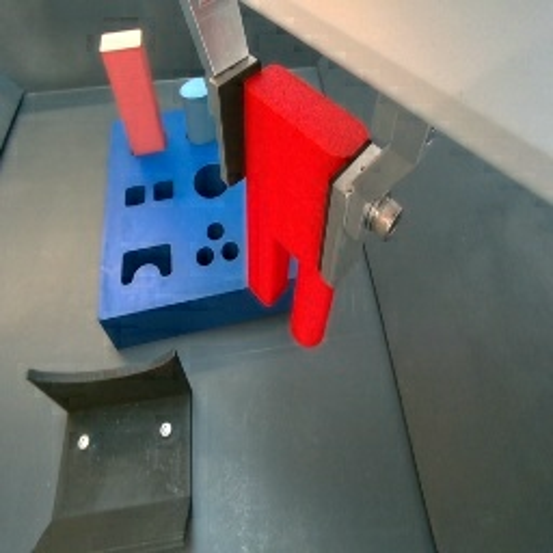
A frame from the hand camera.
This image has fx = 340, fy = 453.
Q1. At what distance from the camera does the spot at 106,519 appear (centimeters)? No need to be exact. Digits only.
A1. 28

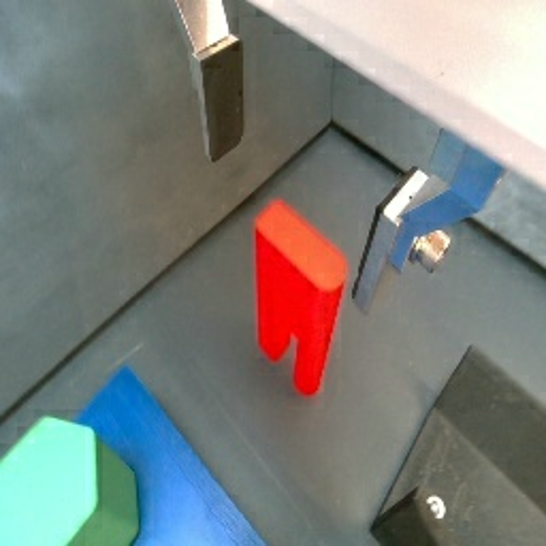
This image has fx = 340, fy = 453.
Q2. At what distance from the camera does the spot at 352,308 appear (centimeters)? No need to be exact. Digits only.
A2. 27

